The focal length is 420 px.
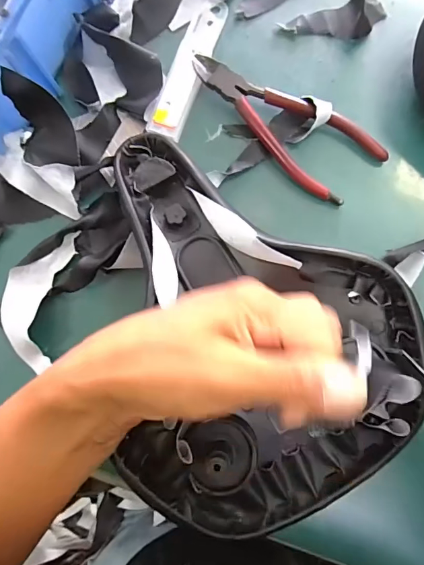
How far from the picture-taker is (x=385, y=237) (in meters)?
0.302

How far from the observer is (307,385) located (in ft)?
0.543

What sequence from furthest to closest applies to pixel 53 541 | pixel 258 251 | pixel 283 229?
pixel 53 541, pixel 283 229, pixel 258 251

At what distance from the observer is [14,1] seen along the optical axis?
0.257 meters

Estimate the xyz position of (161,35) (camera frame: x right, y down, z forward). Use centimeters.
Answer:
(-4.2, -20.2, 33.5)

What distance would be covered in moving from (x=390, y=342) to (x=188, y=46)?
262mm

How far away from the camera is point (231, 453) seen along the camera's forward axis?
239 mm

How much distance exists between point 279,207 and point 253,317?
148mm

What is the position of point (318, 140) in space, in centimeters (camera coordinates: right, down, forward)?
(8.1, -10.8, 31.2)

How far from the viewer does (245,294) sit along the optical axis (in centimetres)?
18.5

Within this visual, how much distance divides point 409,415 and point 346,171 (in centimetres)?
17.4

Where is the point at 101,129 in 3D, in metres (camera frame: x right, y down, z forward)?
(-0.084, -0.118, 0.321)

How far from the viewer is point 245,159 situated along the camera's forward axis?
0.311m

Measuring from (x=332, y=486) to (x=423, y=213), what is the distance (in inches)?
7.69

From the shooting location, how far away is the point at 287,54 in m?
0.324

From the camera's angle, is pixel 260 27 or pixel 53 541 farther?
pixel 53 541

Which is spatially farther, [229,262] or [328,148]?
[328,148]

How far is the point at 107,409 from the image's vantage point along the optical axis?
192 millimetres

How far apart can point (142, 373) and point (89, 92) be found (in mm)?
249

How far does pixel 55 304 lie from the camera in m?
0.305

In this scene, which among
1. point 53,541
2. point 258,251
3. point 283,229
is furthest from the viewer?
point 53,541

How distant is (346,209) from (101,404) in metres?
0.217

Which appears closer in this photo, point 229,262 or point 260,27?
point 229,262
